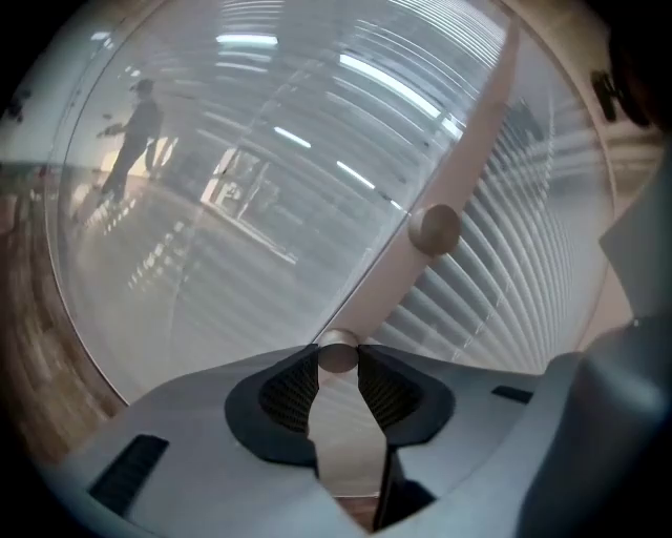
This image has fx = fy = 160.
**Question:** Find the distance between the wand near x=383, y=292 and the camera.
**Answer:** 107 millimeters

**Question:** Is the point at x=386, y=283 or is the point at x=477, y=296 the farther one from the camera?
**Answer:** the point at x=477, y=296

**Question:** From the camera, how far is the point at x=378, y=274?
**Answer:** 106 millimeters

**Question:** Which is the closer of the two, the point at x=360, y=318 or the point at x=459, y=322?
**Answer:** the point at x=360, y=318

